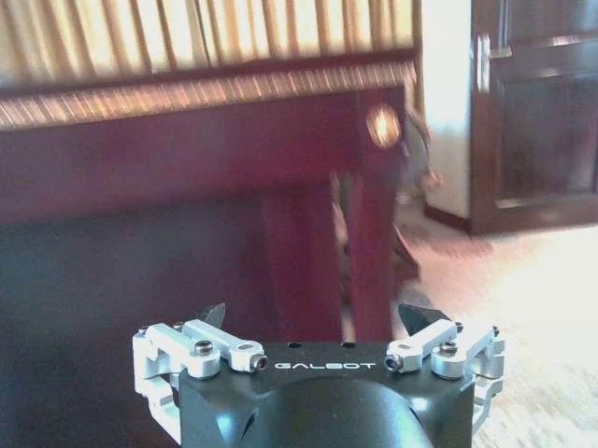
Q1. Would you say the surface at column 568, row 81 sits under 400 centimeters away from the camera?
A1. Yep

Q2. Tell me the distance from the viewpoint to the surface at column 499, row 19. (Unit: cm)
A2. 159.5 centimeters

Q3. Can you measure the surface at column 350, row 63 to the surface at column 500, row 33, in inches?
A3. 61.6 inches

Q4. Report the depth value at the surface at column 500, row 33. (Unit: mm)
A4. 1604 millimeters

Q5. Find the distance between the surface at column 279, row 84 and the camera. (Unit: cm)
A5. 45.2 centimeters

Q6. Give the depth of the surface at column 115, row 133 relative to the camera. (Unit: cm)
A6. 43.2 centimeters

